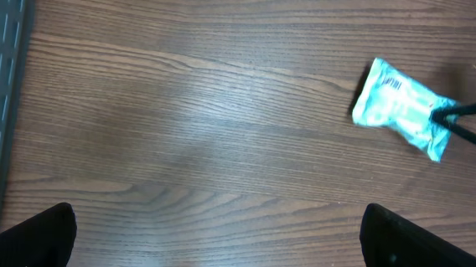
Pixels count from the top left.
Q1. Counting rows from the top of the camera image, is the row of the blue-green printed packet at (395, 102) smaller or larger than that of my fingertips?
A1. The row number is smaller for the blue-green printed packet at (395, 102).

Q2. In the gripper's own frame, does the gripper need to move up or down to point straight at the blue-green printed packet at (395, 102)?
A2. It's down.

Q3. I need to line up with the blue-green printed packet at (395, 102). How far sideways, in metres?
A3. Looks like 0.233 m right.

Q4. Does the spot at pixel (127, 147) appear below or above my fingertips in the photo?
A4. In the photo, the spot at pixel (127, 147) is above the fingertips.

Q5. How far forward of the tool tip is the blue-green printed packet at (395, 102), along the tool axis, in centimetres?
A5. Something like 25.2 cm.

